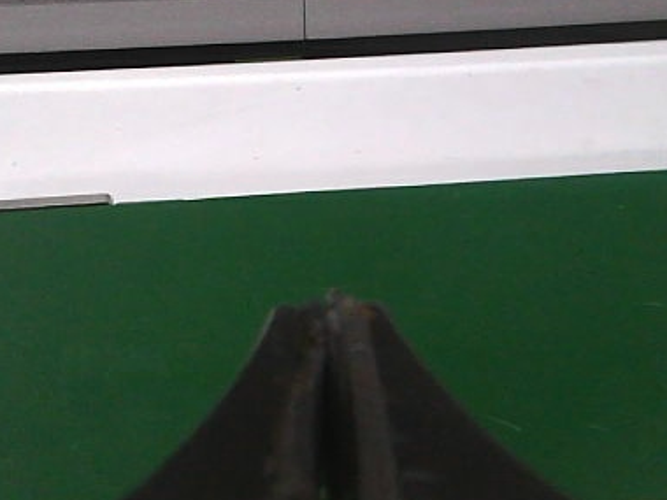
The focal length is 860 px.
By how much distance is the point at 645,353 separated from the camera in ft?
1.12

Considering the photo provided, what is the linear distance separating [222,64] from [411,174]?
0.15 m

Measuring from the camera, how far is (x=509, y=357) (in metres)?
0.34

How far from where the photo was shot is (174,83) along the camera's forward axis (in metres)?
0.53

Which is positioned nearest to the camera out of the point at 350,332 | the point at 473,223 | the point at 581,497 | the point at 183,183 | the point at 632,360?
the point at 350,332

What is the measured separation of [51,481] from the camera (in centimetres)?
31.4

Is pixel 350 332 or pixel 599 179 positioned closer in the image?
pixel 350 332

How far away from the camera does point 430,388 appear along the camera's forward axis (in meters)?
0.09

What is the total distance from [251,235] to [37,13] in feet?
0.76

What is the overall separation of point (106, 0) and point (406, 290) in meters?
0.27

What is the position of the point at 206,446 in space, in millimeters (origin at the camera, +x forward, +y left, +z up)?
(81, 12, -18)

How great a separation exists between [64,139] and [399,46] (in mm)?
221

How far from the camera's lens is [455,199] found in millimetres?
387

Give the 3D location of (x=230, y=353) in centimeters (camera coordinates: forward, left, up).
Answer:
(34.4, 4.0, -4.0)

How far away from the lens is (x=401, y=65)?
1.770ft

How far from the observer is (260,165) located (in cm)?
49.0

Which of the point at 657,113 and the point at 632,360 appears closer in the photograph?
the point at 632,360

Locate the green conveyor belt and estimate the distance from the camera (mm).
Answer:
(460, 327), 350 mm
